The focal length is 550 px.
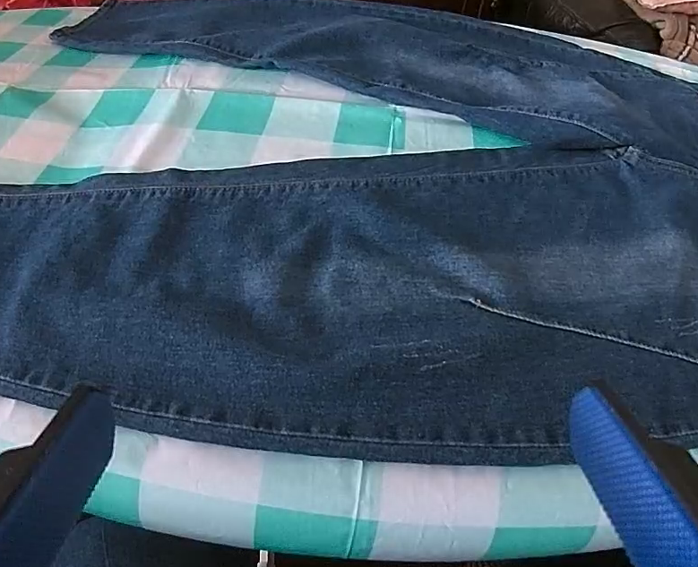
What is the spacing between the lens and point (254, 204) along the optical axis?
0.366m

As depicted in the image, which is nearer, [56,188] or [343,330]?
[343,330]

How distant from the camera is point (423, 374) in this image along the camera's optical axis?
286mm

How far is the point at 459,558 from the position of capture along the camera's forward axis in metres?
0.253

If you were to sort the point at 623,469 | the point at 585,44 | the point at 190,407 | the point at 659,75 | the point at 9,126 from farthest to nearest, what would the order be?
the point at 585,44
the point at 659,75
the point at 9,126
the point at 190,407
the point at 623,469

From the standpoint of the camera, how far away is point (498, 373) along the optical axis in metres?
0.288

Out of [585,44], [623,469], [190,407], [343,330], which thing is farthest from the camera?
[585,44]

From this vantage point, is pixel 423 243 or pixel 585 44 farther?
pixel 585 44

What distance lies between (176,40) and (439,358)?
17.63 inches

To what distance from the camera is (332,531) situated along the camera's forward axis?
24.3cm

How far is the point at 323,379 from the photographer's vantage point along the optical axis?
0.925 feet

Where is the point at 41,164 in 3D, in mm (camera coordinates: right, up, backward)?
(-251, 93, -394)

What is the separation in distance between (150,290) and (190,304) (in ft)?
0.092

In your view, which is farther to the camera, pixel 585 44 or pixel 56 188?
pixel 585 44

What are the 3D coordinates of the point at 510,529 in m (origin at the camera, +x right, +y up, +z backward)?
(0.079, -0.122, -0.245)

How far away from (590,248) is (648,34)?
2.252 feet

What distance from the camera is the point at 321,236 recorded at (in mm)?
350

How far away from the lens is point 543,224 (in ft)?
1.186

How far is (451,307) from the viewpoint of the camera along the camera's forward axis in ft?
1.039

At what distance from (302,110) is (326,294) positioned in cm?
20.7

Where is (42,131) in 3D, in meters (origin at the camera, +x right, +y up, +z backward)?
(-0.271, 0.130, -0.422)

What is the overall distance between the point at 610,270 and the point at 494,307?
95 millimetres

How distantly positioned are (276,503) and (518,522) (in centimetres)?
11.7
